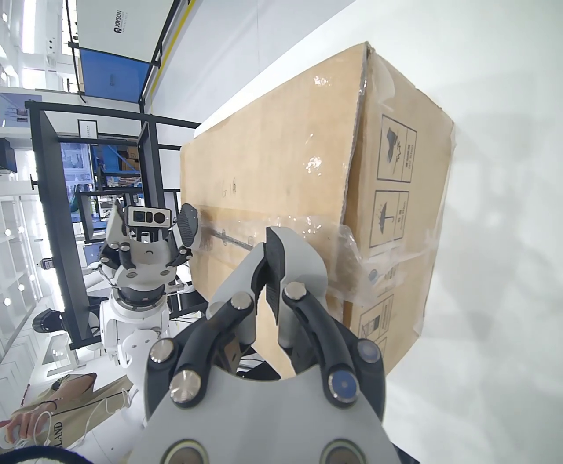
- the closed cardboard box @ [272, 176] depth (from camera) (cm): 17
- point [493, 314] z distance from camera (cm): 19
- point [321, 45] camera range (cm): 29
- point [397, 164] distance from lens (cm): 13
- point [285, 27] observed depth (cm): 109
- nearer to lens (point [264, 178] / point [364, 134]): point [364, 134]
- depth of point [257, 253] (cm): 11
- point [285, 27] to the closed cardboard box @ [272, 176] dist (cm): 141
